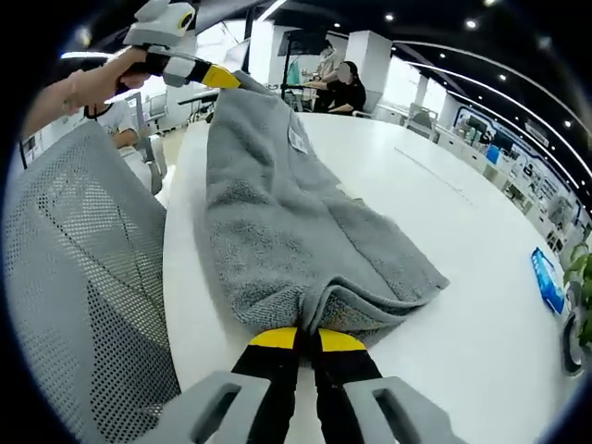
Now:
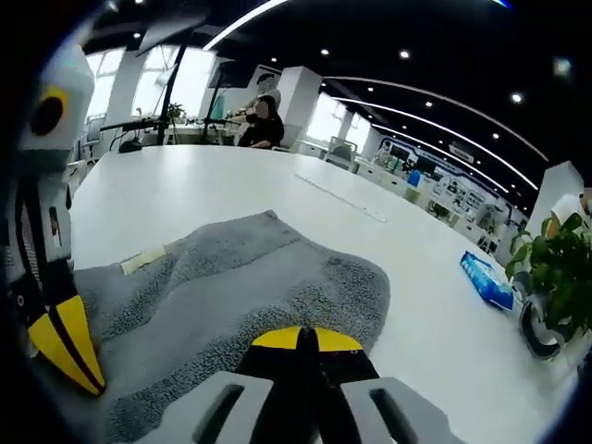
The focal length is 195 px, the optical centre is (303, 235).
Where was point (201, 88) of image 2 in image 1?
[267, 56]
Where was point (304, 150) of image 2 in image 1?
[385, 115]
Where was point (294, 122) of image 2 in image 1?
[371, 88]
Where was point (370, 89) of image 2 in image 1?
[442, 55]
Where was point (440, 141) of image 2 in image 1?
[516, 118]
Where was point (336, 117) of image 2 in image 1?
[411, 81]
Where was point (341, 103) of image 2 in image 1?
[414, 67]
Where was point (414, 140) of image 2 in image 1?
[491, 112]
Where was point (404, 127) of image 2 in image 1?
[480, 97]
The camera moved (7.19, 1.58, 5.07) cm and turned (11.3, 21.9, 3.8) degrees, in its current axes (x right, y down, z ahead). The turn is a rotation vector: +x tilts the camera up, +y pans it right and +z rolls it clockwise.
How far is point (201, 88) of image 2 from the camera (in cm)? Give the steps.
Match in image 1: (267, 56)
Lens distortion: too large to triangulate
Depth ≈ 267.6 cm
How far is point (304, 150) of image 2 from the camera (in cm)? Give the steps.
Match in image 1: (385, 115)
Lens distortion: too large to triangulate
Depth ≈ 317.4 cm
